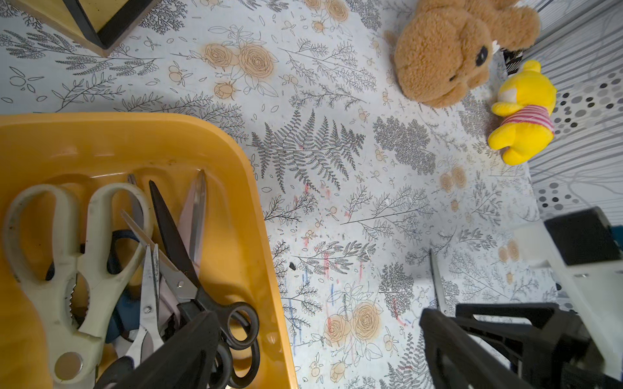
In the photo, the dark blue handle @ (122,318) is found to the left of the gripper.
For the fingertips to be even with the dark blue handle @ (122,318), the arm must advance 4 cm.
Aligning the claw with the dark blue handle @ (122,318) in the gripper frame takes 14 cm to the left and 5 cm down.
